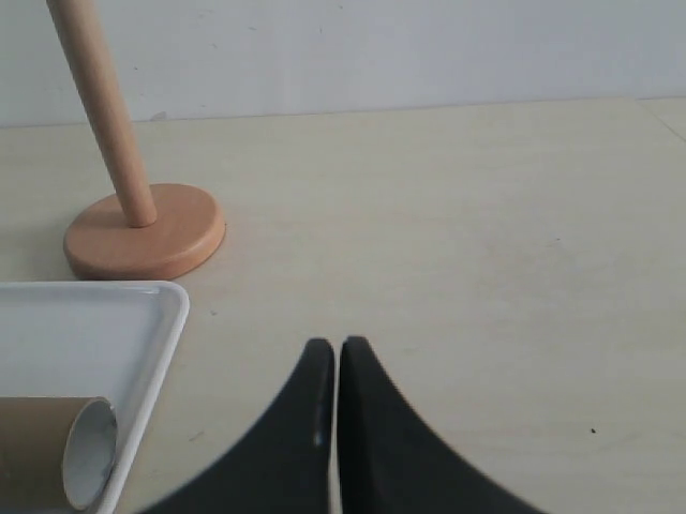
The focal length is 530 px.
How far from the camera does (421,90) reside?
0.648m

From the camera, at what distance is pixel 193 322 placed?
372 millimetres

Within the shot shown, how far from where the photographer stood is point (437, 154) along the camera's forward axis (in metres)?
0.562

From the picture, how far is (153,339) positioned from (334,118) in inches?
15.14

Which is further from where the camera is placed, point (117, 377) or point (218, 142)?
point (218, 142)

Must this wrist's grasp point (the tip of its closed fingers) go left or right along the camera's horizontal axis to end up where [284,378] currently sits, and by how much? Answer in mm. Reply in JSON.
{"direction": "left", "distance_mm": 35}

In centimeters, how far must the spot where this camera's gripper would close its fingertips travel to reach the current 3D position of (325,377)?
2.6

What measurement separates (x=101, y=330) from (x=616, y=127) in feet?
1.812

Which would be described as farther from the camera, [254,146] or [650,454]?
[254,146]

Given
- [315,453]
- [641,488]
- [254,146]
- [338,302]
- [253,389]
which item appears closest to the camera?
[315,453]

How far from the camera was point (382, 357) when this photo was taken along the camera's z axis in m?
0.339

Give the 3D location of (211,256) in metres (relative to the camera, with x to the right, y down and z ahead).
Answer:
(-0.107, 0.018, 0.435)

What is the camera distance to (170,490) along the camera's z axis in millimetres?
275

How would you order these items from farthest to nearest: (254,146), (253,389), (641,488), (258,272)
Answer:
(254,146)
(258,272)
(253,389)
(641,488)

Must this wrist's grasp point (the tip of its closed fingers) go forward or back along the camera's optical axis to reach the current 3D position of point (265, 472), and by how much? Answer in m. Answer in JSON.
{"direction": "back", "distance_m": 0.053}

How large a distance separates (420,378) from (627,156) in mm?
359

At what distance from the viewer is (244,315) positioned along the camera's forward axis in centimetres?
37.6

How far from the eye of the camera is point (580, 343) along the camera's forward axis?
0.340 meters

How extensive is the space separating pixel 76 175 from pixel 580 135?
21.38 inches

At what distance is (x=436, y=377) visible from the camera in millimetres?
324

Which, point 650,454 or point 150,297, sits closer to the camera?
point 650,454

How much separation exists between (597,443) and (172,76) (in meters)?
0.574

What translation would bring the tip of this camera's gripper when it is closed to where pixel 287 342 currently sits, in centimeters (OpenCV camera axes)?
(-3.5, 4.0, 23.3)

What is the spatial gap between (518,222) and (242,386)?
0.878ft

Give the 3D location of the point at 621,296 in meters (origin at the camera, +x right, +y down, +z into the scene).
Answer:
(0.196, 0.043, 0.374)

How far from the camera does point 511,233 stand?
0.439m

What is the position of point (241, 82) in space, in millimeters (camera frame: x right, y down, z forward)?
(-121, -184, 641)
